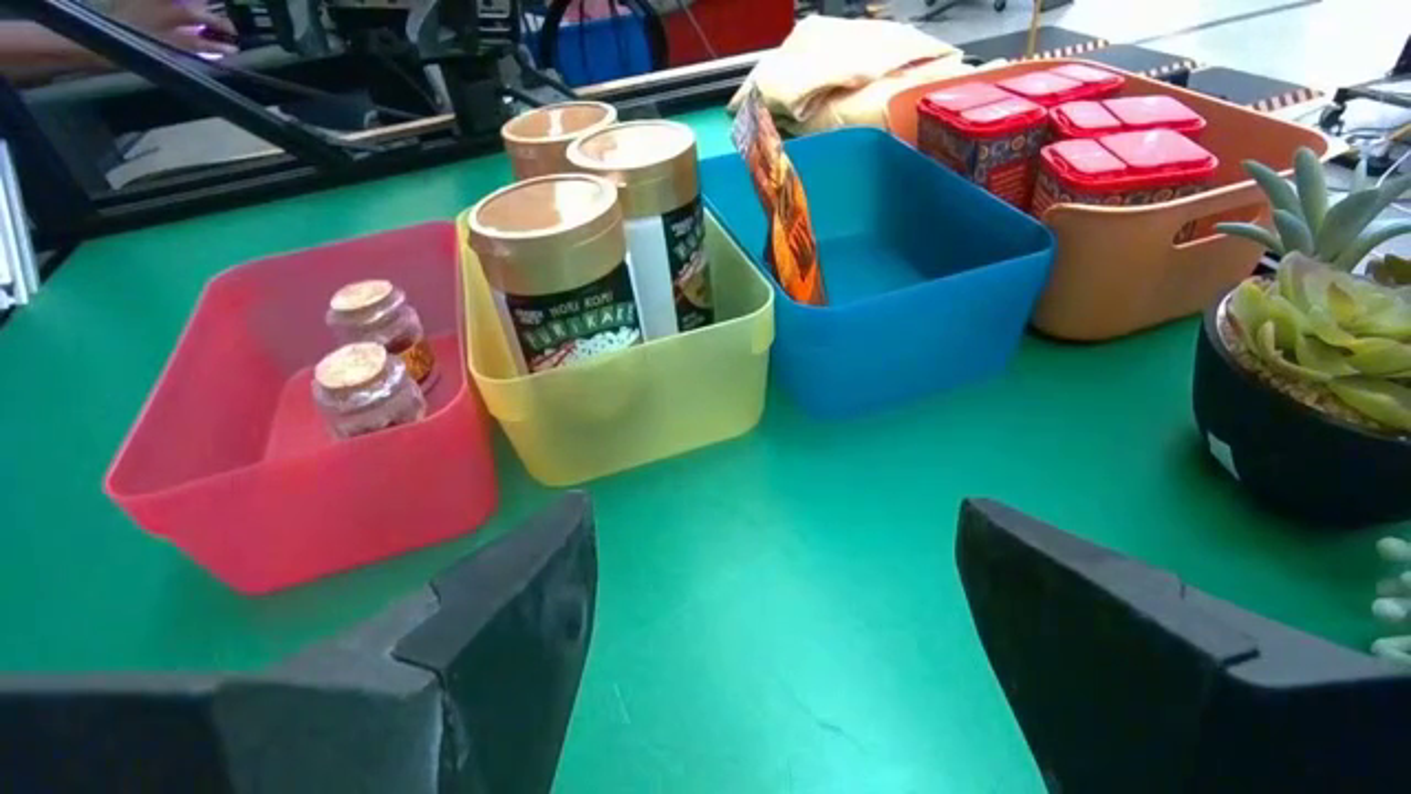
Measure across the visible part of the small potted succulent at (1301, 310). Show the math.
Actual size ≈ 13.4 cm
Endpoints: (1301, 151), (1301, 519)
Size in the image = 519 - 151 = 368 px
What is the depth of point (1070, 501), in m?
0.282
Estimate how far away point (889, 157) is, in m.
0.423
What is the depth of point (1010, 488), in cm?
29.0
